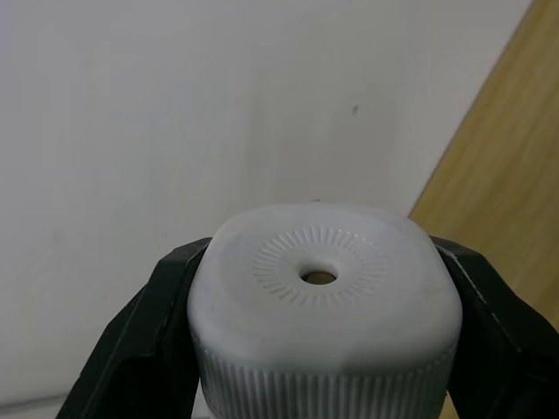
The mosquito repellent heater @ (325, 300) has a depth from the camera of 2.6 inches.
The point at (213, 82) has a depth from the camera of 7.5 inches.
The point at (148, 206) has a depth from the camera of 8.4 inches.
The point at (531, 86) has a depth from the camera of 8.9 inches.
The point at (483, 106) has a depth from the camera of 9.9 inches.
